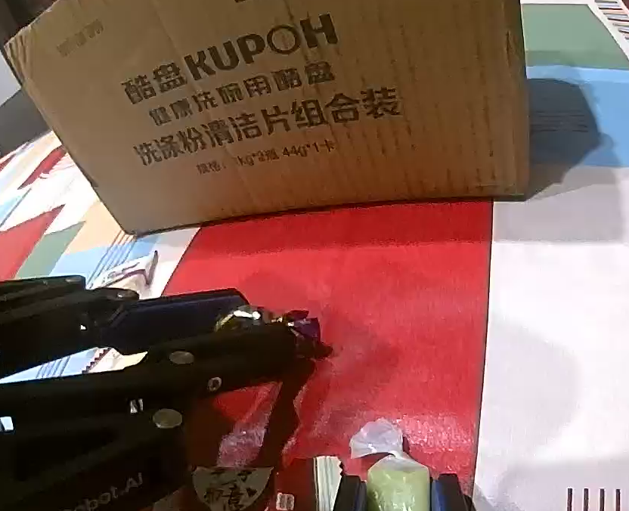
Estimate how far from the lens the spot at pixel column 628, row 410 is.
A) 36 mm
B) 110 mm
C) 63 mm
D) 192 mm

B) 110 mm

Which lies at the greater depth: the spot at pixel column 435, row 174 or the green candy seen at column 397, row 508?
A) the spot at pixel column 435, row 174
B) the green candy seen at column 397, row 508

A) the spot at pixel column 435, row 174

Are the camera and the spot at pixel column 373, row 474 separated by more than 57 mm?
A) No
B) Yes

B) Yes

